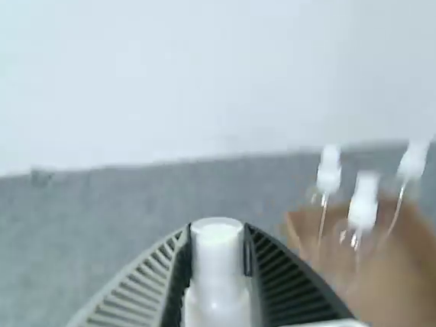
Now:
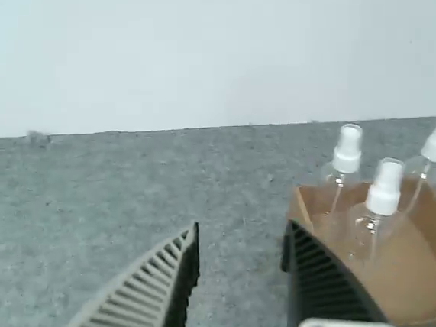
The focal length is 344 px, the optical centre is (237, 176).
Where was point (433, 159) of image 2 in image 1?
[409, 176]
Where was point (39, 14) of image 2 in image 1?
[44, 61]
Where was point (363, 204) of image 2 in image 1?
[346, 220]
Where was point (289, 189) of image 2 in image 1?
[279, 214]
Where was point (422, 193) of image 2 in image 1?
[402, 209]
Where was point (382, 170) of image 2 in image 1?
[358, 184]
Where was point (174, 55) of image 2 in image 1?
[167, 94]
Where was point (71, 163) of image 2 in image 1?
[70, 197]
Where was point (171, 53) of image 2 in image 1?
[165, 92]
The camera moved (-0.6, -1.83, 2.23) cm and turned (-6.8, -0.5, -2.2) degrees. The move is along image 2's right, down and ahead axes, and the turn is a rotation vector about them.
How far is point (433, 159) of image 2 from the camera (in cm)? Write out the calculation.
Match in image 1: (409, 176)
Lens distortion: small
Without the rotation = (409, 176) rotated by (6.8, 0.5, 2.2) degrees = (414, 142)
Disparity in x = 414 − 433 = -19 px
Pixels from centre = 414 − 237 = 177 px
Depth = (focal length × move right − pixels from centre × move ahead) ÷ disparity = (344 × (-0.6) − 177 × 2.23) ÷ (-19) = (-206.4 − 394.71) ÷ (-19) = -601.11 ÷ (-19) = 31.6 cm
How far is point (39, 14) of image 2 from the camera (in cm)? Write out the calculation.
Match in image 1: (44, 61)
Lens distortion: small
Without the rotation = (44, 61) rotated by (6.8, 0.5, 2.2) degrees = (44, 6)
Disparity in y = 6 − 14 = -8 px, too small to triangulate
Depth by eye ≈ 37.5 cm
